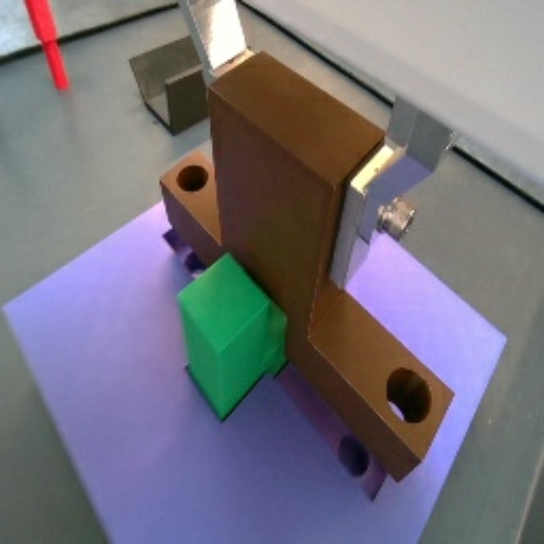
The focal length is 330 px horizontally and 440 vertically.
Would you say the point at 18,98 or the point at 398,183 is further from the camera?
the point at 18,98

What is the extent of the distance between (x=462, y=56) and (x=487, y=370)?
20.0 cm

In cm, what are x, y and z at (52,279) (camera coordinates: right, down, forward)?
(-13.7, 0.2, 21.2)

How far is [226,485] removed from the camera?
0.164 meters

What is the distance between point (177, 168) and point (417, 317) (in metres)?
0.179

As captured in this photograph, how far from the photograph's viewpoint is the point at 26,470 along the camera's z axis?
0.680 ft

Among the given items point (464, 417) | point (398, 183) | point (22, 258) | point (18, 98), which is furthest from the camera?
point (18, 98)

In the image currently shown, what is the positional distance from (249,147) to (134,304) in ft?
0.398

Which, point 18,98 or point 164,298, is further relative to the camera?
point 18,98

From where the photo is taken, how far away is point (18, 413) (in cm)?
22.3

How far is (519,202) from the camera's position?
380 mm

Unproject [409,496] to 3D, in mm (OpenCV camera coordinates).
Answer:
(74, 85, 169)

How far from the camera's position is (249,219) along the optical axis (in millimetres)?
155

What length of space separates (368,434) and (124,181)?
29.7 cm

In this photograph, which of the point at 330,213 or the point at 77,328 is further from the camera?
the point at 77,328

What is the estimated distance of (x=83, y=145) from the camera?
366 millimetres

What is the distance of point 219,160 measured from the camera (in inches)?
5.95

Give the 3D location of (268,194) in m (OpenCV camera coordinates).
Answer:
(0.001, -0.024, 0.135)

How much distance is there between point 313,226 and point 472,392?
0.149 m

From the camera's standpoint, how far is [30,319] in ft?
0.648

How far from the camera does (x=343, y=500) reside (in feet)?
0.542

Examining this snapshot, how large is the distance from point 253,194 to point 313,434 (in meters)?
0.103

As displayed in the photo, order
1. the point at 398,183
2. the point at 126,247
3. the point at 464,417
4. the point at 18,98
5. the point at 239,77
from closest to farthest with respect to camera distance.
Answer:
the point at 398,183, the point at 239,77, the point at 464,417, the point at 126,247, the point at 18,98
